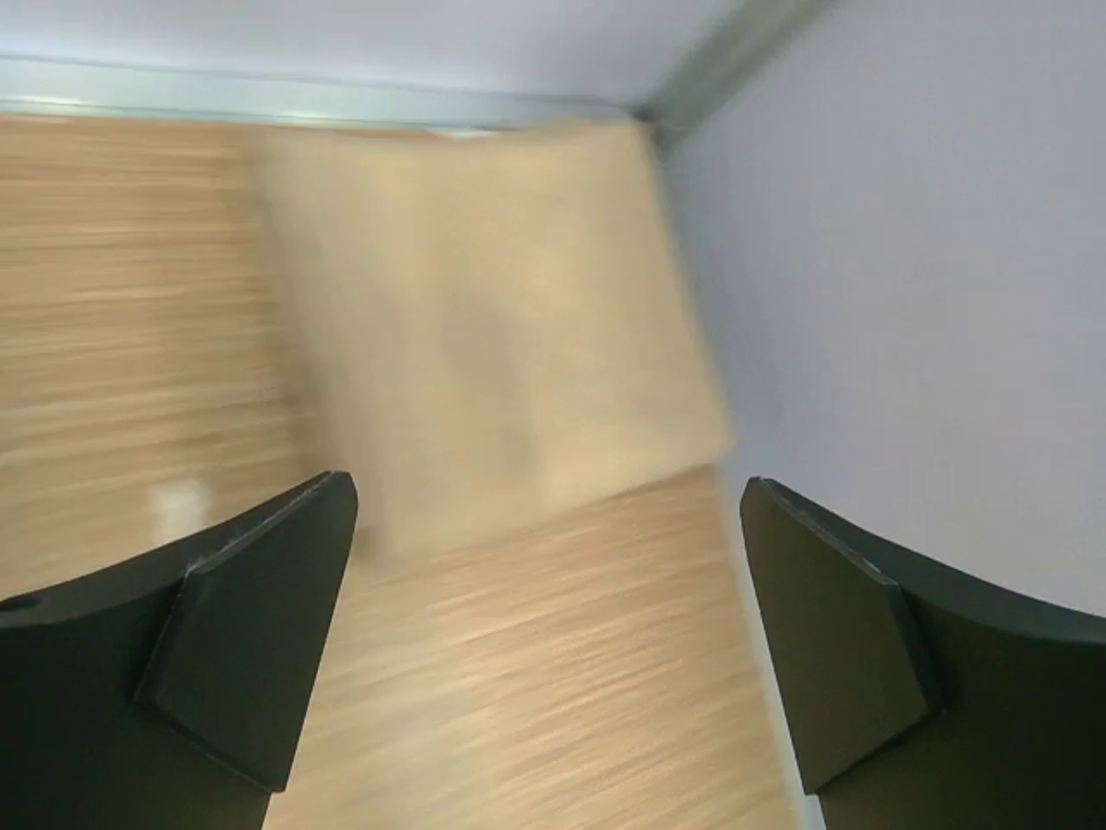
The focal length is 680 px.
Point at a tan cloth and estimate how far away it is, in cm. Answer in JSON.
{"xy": [508, 367], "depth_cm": 37.9}
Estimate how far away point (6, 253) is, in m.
0.28
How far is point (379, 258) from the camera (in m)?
0.36
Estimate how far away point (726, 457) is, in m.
0.44
